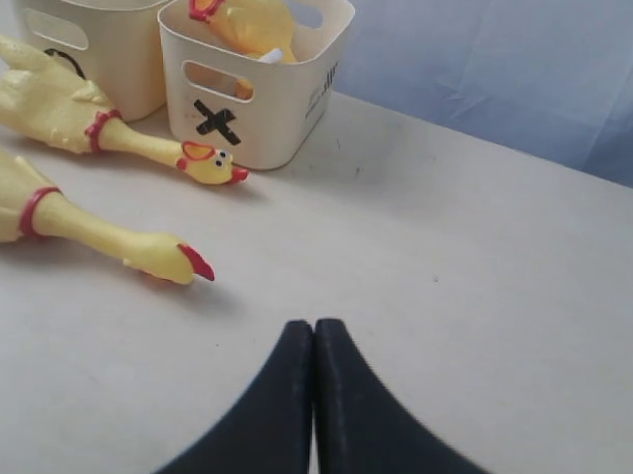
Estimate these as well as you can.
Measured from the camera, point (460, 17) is 756 millimetres away.
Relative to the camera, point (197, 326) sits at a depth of 431 millimetres.
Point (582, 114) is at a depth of 773 millimetres.
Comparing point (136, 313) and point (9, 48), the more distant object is point (9, 48).
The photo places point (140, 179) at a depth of 548 millimetres.
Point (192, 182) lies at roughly 562 millimetres from the camera.
